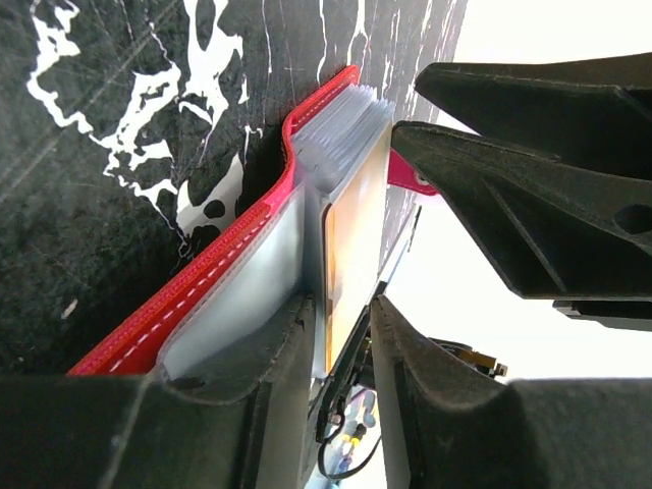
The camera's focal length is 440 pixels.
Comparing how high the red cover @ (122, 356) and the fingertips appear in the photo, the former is lower.
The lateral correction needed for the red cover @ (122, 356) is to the left.
